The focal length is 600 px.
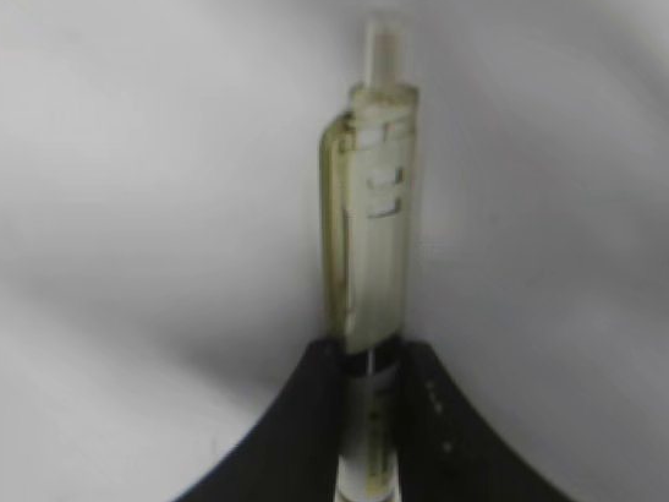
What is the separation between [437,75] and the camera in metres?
0.10

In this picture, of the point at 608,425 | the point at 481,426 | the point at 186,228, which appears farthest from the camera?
the point at 608,425

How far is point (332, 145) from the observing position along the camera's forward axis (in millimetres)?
95

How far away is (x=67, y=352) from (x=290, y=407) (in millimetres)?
56

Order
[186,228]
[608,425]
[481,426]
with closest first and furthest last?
[481,426] → [186,228] → [608,425]

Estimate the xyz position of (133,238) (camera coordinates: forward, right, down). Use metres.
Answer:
(0.112, -0.037, -0.002)

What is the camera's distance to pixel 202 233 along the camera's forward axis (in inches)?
4.37

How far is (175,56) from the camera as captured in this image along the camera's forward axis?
0.10 m

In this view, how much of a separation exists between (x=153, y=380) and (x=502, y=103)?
0.09 m

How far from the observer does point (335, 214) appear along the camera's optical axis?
0.10 m

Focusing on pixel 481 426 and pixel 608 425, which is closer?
pixel 481 426

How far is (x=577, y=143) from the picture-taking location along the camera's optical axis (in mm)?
101

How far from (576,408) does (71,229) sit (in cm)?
10.7

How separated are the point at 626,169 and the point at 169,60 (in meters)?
0.08

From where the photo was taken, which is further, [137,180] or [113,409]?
[113,409]

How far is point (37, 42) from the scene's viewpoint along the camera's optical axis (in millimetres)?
96

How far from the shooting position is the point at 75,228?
0.364ft

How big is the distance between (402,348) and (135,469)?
2.70 inches

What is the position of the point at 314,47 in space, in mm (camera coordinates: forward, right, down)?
(95, -3, -32)

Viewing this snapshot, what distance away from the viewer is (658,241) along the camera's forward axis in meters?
0.11

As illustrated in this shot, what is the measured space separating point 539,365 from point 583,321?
0.043ft

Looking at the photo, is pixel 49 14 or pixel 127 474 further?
pixel 127 474

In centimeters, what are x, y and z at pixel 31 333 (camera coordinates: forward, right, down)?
(12.2, -5.9, 1.6)
